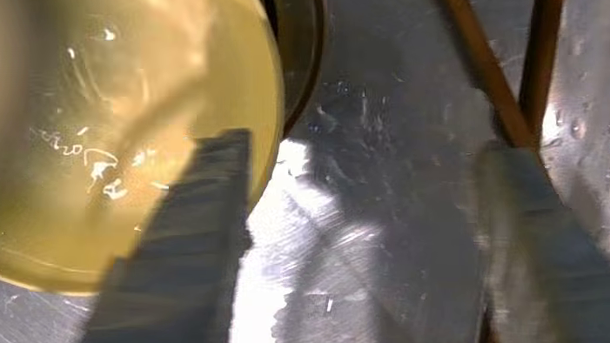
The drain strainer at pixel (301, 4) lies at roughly 20 cm from the camera.
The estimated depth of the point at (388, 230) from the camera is 23 cm.
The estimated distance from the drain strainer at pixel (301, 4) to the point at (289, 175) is 6 cm.
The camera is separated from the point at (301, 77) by 21 cm.
